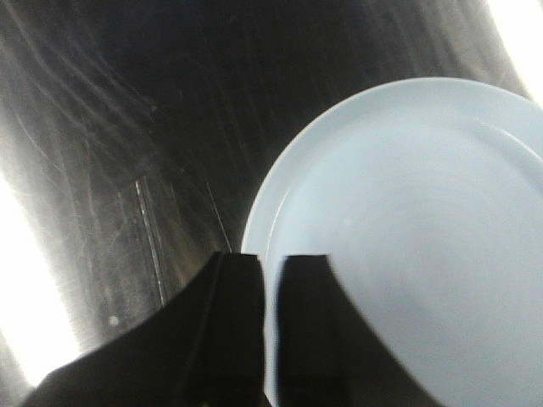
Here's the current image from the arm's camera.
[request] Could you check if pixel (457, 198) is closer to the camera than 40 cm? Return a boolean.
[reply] True
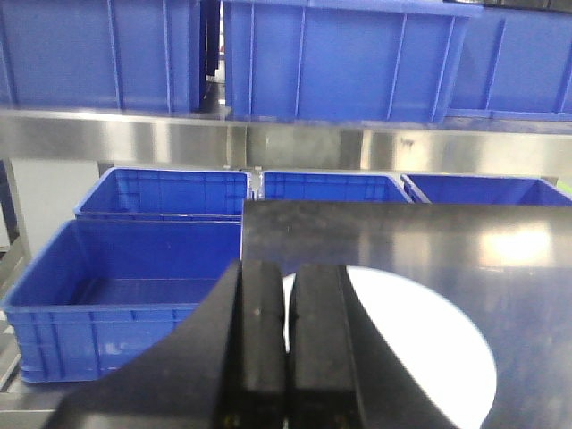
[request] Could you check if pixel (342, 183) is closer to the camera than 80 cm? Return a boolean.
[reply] False
